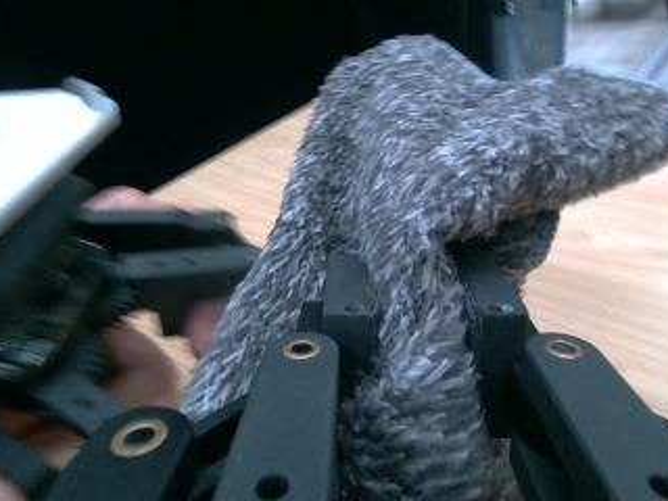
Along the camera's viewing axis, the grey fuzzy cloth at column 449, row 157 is 85 mm out.
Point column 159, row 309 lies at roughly 170 mm from the camera.
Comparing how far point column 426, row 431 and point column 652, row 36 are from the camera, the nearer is point column 426, row 431.
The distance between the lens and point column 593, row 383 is 60 mm.
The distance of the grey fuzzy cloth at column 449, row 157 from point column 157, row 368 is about 165 mm.
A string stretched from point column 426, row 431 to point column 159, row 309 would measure 127 mm.
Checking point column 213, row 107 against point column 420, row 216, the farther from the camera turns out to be point column 213, row 107.
